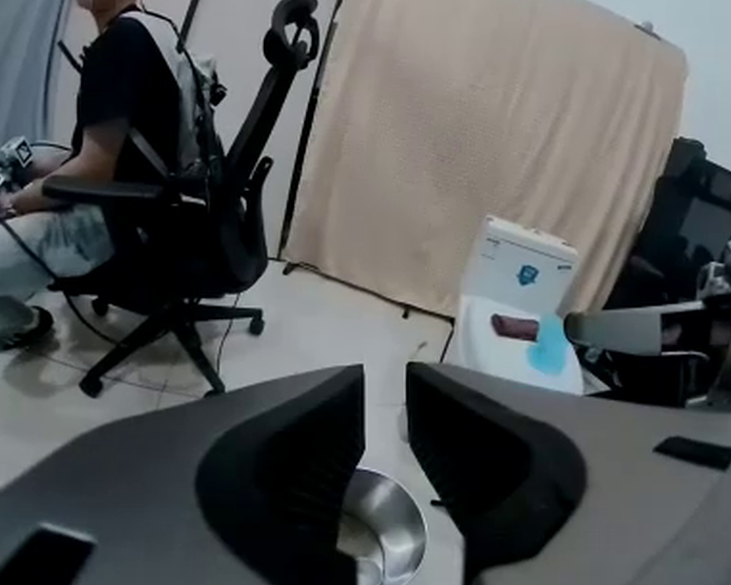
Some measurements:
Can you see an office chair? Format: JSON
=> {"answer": true}
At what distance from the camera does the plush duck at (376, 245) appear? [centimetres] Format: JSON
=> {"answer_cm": null}
